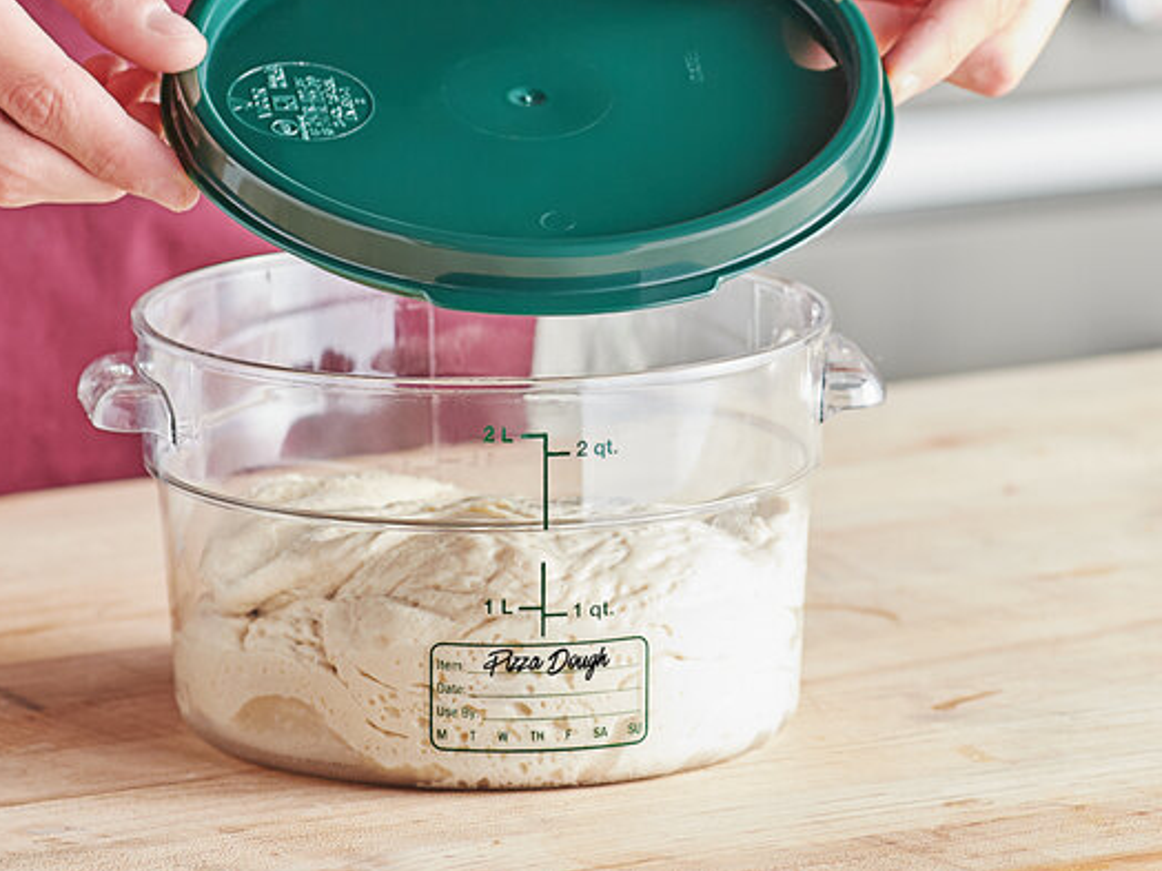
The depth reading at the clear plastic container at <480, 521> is 0.807 meters.
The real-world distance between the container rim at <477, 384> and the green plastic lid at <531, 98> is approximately 0.075 meters.
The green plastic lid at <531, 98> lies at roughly 0.802 meters from the camera.
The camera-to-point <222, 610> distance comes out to 0.823 meters.
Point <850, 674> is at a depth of 0.891 meters.
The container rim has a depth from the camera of 0.801 meters.
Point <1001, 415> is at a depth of 1.114 meters.
